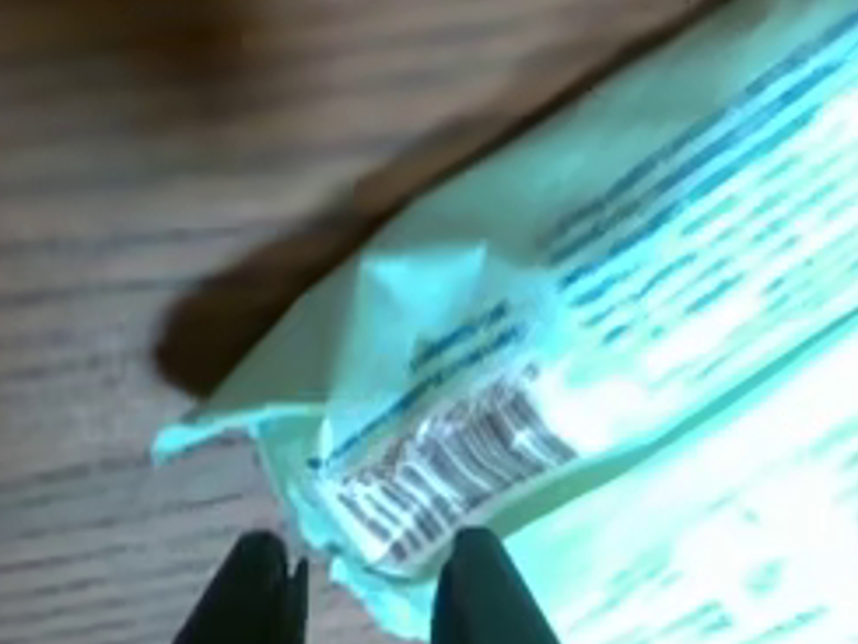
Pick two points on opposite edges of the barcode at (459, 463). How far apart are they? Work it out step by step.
Physical span ≈ 2.3 cm
Edge pixels: (361, 528), (537, 413)
Span in pixels = √((537 - 361)² + (528 - 413)²) = 210 px
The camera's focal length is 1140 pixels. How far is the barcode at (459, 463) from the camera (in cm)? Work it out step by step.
Depth = focal length · physical span / span in pixels = 1140 · 2.3 / 210 = 12.5 cm
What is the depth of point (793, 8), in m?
0.110
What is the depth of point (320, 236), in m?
0.125
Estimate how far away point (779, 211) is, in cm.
11.0
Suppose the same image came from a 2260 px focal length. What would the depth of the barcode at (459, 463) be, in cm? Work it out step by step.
Depth = focal length · physical span / span in pixels = 2260 · 2.3 / 210 = 24.8 cm
